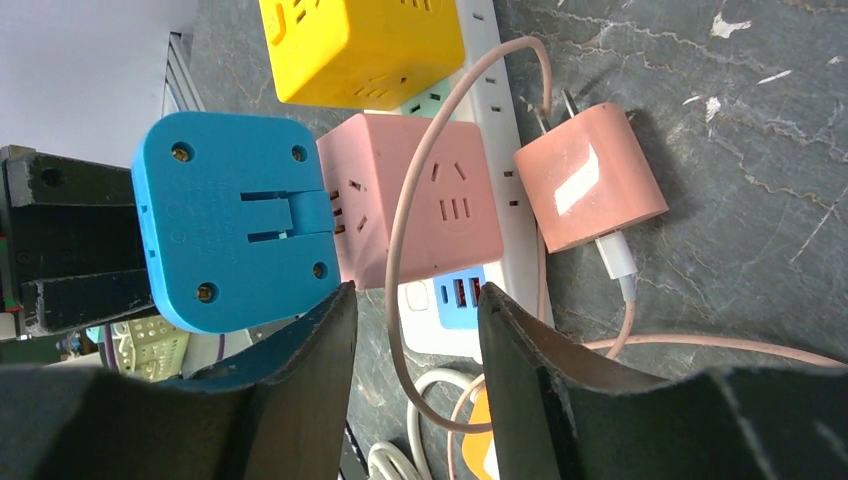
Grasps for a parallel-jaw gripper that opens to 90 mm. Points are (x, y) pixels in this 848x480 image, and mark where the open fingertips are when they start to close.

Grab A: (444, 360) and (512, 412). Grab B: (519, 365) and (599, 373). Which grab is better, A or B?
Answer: A

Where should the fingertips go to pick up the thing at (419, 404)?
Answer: [[448, 389], [504, 400]]

